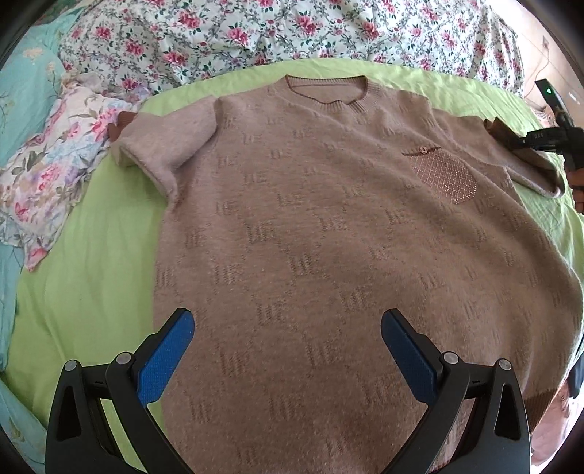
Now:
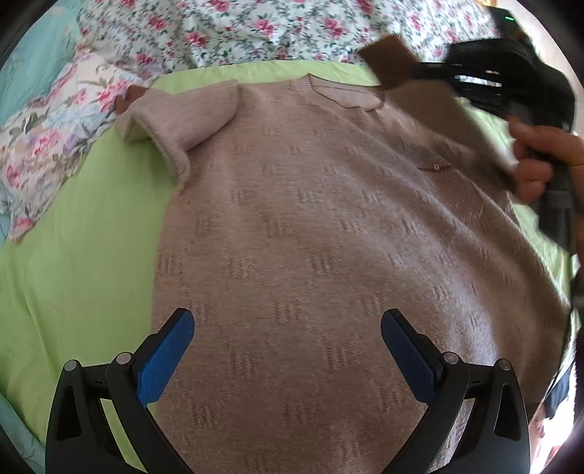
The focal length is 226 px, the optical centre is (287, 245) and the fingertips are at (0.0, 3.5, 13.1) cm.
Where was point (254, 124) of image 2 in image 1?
[236, 134]
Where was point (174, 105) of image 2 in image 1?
[155, 130]
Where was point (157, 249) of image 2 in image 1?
[155, 264]
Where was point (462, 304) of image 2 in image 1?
[454, 291]
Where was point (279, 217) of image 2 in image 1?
[260, 223]
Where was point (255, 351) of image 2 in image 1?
[241, 350]
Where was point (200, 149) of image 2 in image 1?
[187, 166]
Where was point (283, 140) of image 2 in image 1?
[264, 147]
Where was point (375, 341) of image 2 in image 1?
[357, 337]
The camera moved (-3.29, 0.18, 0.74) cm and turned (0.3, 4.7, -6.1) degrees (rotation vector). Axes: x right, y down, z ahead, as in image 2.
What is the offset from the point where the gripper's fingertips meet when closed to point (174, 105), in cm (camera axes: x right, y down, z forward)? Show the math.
Match in image 1: (155, 130)
Lens distortion: too large to triangulate
Estimated depth ≈ 18.2 cm
Right of the camera ≈ -11.9 cm
Down from the camera ≈ -14.8 cm
From the fingertips = (right, down, depth) - fingertips = (-11.9, -14.8, 18.2) - (0.0, 3.5, 13.1) = (-11.9, -18.3, 5.1) cm
Between the fingers? no
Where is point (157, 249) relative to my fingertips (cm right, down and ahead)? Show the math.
Match in image 1: (155, 264)
Lens distortion: too large to triangulate
Estimated depth ≈ 17.9 cm
Right of the camera ≈ -11.7 cm
Down from the camera ≈ 0.4 cm
From the fingertips = (right, down, depth) - fingertips = (-11.7, 0.4, 17.9) - (0.0, 3.5, 13.1) = (-11.7, -3.1, 4.8) cm
Between the fingers? no
